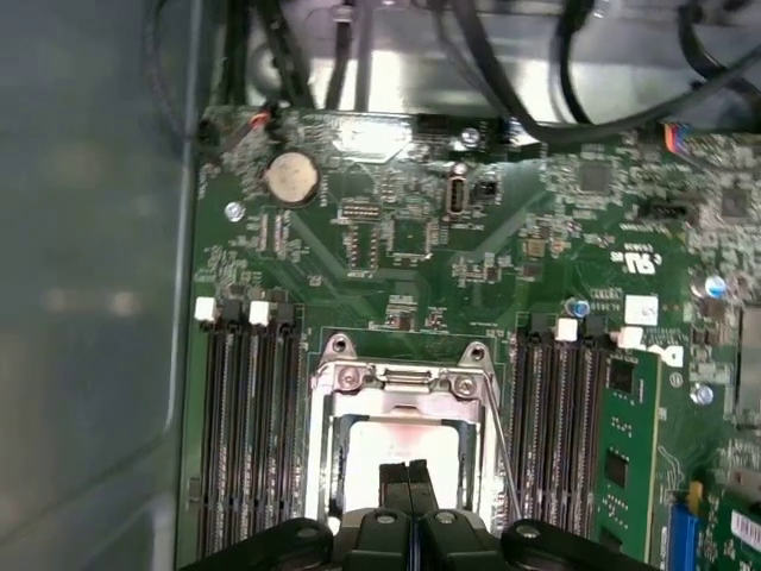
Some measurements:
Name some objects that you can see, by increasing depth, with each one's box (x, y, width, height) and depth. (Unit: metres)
silver screw: [516, 525, 24, 14], 0.104 m
black cable: [451, 0, 310, 144], 0.135 m
green motherboard: [177, 107, 584, 463], 0.173 m
silver screw: [453, 377, 23, 19], 0.186 m
silver screw: [338, 368, 22, 22], 0.186 m
black memory slot: [199, 331, 28, 227], 0.189 m
silver screw: [690, 383, 23, 23], 0.189 m
black memory slot: [225, 325, 26, 221], 0.190 m
black memory slot: [250, 321, 27, 213], 0.190 m
black memory slot: [277, 325, 23, 197], 0.190 m
silver screw: [224, 201, 21, 21], 0.192 m
silver screw: [460, 127, 20, 21], 0.192 m
black cable: [554, 0, 41, 124], 0.198 m
black cable: [253, 0, 62, 108], 0.203 m
black cable: [325, 0, 29, 109], 0.209 m

